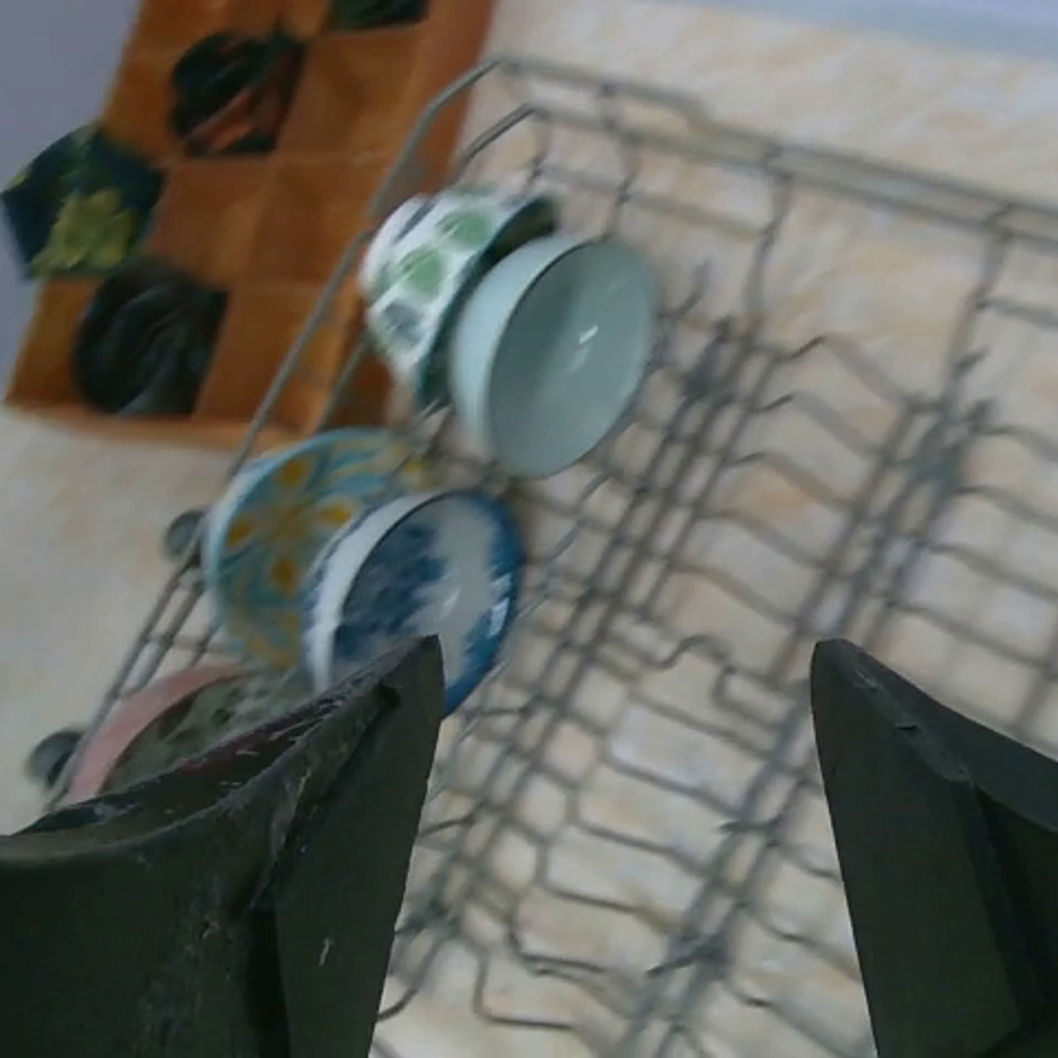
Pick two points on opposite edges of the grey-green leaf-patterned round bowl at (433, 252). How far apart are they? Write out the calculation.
Physical size ≈ 8.7 cm
Edge pixels: (386, 359), (490, 191)
Size in pixels = √((490 - 386)² + (359 - 191)²) = 198 px
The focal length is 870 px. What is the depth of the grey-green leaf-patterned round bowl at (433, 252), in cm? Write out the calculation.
Depth = focal length · physical size / size in pixels = 870 · 8.7 / 198 = 38.2 cm
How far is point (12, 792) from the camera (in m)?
0.528
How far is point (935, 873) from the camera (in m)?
0.089
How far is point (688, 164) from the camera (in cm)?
47.0
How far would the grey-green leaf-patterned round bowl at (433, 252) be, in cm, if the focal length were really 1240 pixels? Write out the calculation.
Depth = focal length · physical size / size in pixels = 1240 · 8.7 / 198 = 54.5 cm
